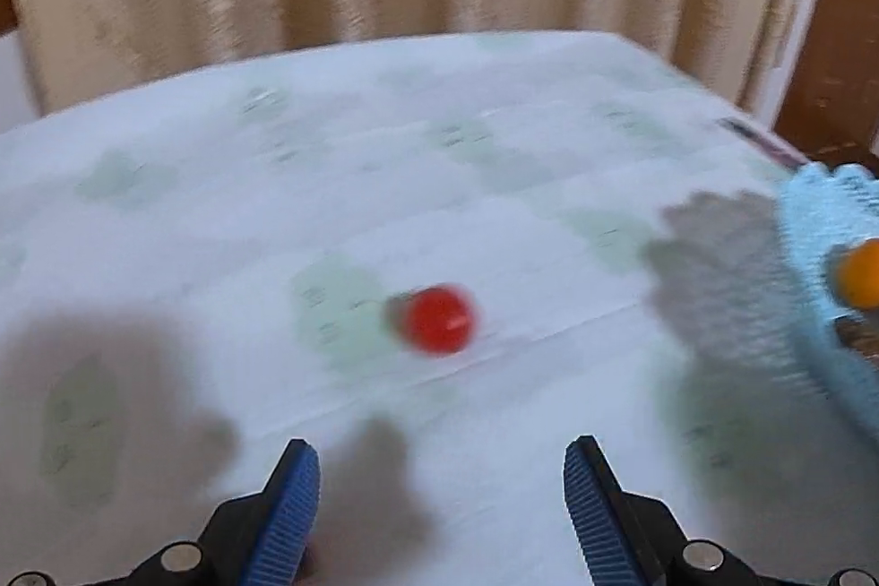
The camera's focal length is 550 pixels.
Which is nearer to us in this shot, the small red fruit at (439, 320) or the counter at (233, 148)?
small red fruit
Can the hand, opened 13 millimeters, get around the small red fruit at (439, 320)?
no
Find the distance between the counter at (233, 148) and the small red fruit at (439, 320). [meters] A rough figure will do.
0.20
